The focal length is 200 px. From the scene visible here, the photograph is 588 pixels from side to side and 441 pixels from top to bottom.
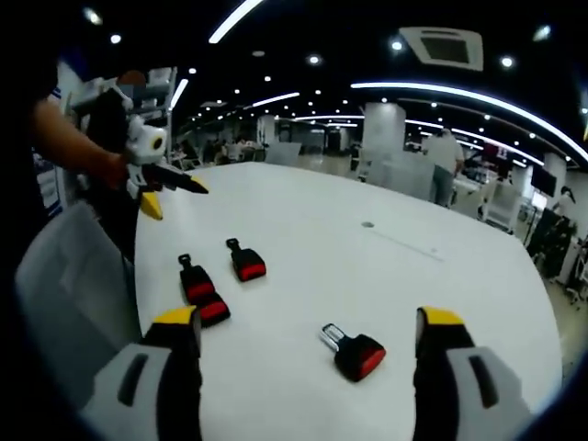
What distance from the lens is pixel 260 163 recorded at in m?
1.82

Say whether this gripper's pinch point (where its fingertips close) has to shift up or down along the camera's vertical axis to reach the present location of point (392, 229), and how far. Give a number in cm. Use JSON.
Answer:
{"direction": "up", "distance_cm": 5.1}

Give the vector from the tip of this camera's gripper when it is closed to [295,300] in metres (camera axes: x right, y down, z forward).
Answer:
(-0.012, 0.054, 0.158)

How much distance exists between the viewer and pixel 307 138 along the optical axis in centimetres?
585.9

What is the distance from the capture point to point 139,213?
570 millimetres

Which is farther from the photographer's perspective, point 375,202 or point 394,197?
point 394,197

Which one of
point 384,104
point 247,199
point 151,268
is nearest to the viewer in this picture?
point 151,268

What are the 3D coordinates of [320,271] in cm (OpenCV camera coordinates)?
(3.7, 8.6, 35.6)

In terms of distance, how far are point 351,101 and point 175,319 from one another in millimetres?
6227

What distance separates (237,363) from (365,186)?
3.586 feet

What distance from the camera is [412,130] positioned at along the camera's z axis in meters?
4.79

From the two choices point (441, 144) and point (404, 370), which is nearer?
point (404, 370)

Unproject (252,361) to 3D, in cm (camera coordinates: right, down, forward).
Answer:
(-5.7, 16.0, 18.3)

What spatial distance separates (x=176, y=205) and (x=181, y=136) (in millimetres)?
6349

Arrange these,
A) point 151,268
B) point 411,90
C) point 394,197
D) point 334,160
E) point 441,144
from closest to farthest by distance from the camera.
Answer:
point 151,268 < point 394,197 < point 441,144 < point 411,90 < point 334,160

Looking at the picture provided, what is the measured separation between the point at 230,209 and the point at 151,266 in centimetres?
34.9

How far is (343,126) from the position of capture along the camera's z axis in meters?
5.44

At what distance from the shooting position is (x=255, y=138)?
5.96 metres

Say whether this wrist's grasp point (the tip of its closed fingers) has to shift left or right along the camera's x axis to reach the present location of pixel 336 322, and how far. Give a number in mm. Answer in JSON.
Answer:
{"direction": "right", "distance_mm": 47}

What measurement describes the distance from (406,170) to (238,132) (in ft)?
20.35

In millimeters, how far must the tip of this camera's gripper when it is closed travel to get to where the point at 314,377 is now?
118

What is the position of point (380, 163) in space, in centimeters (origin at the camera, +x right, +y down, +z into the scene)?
(54.4, -42.3, 118.5)

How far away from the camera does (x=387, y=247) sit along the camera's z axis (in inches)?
17.52

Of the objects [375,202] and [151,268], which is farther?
[375,202]

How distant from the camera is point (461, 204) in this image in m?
1.98

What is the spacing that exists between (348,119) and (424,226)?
585.7cm

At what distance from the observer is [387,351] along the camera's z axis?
0.20 meters
